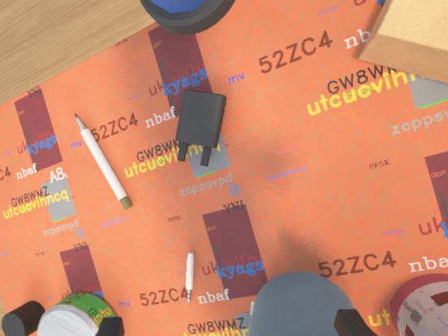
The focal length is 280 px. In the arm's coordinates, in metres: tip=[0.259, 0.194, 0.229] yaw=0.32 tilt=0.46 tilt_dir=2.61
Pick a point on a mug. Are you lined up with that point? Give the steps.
Mug: at (297, 320)
Spot straight below the gripper: (262, 224)
Error right in the image ≈ 0.026 m
Error up in the image ≈ -0.040 m
Image right, in the arm's axes = (cos(yaw), sin(yaw)) = (cos(0.32), sin(0.32)) = (0.949, 0.315)
Image up, in the arm's axes = (-sin(yaw), cos(yaw)) = (-0.315, 0.949)
Move = error right * image right + error up * image up = 0.026 * (0.949, 0.315) + (-0.040) * (-0.315, 0.949) = (0.037, -0.030) m
New position = tip + move = (0.259, 0.194) + (0.037, -0.030) = (0.296, 0.164) m
Distance to move = sqrt(0.037^2 + (-0.030)^2) = 0.048 m
Lined up (within 0.02 m)? 0.048 >= 0.02, so no
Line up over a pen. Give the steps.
Pen: at (104, 165)
Spot straight below the gripper: (262, 224)
Error right in the image ≈ -0.151 m
Error up in the image ≈ 0.054 m
Image right, in the arm's axes = (cos(yaw), sin(yaw)) = (cos(0.32), sin(0.32)) = (0.949, 0.315)
Image up, in the arm's axes = (-sin(yaw), cos(yaw)) = (-0.315, 0.949)
Move = error right * image right + error up * image up = -0.151 * (0.949, 0.315) + 0.054 * (-0.315, 0.949) = (-0.160, 0.004) m
New position = tip + move = (0.259, 0.194) + (-0.160, 0.004) = (0.099, 0.198) m
Distance to move = sqrt((-0.160)^2 + 0.004^2) = 0.160 m
Lined up before the move (within 0.02 m)? 0.160 >= 0.02, so no
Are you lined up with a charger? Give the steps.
Charger: at (200, 122)
Spot straight below the gripper: (262, 224)
Error right in the image ≈ -0.051 m
Error up in the image ≈ 0.088 m
Image right, in the arm's axes = (cos(yaw), sin(yaw)) = (cos(0.32), sin(0.32)) = (0.949, 0.315)
Image up, in the arm's axes = (-sin(yaw), cos(yaw)) = (-0.315, 0.949)
Move = error right * image right + error up * image up = -0.051 * (0.949, 0.315) + 0.088 * (-0.315, 0.949) = (-0.076, 0.067) m
New position = tip + move = (0.259, 0.194) + (-0.076, 0.067) = (0.183, 0.261) m
Distance to move = sqrt((-0.076)^2 + 0.067^2) = 0.101 m
Lined up (within 0.02 m)? 0.101 >= 0.02, so no
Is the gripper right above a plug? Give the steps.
Plug: at (189, 275)
Spot straight below the gripper: (262, 224)
Error right in the image ≈ -0.066 m
Error up in the image ≈ -0.050 m
Image right, in the arm's axes = (cos(yaw), sin(yaw)) = (cos(0.32), sin(0.32)) = (0.949, 0.315)
Image up, in the arm's axes = (-sin(yaw), cos(yaw)) = (-0.315, 0.949)
Move = error right * image right + error up * image up = -0.066 * (0.949, 0.315) + (-0.050) * (-0.315, 0.949) = (-0.047, -0.068) m
New position = tip + move = (0.259, 0.194) + (-0.047, -0.068) = (0.212, 0.126) m
Distance to move = sqrt((-0.047)^2 + (-0.068)^2) = 0.083 m
Lined up (within 0.02 m)? 0.083 >= 0.02, so no
